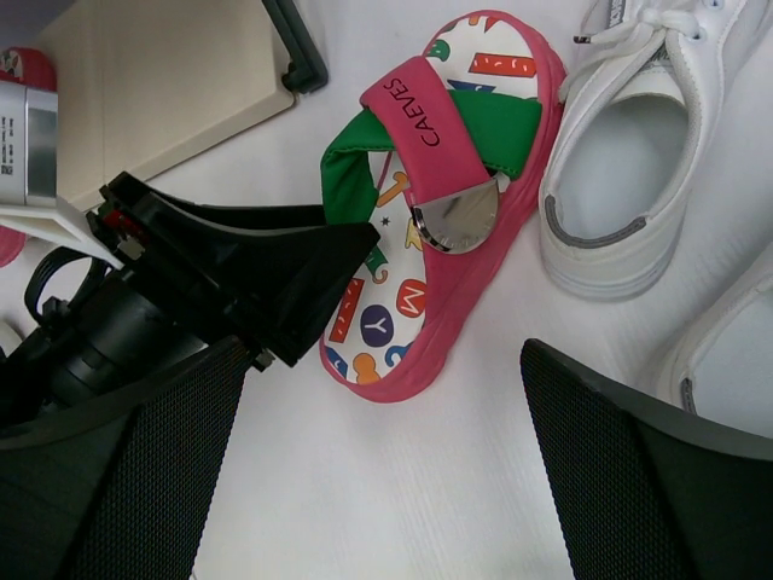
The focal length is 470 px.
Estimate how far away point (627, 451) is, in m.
0.083
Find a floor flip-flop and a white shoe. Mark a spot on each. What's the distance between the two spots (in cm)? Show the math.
Floor flip-flop: pixel (468, 114), depth ~ 25.5 cm
White shoe: pixel (650, 129), depth ~ 26.5 cm
Offset in the image plane ~ 10.5 cm
Depth offset = 26.5 - 25.5 = 1.0 cm
Distance = sqrt(offset in the image plane**2 + depth offset**2) = sqrt(10.5**2 + 1.0**2) = 10.5 cm
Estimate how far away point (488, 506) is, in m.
0.287
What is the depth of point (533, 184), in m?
0.273
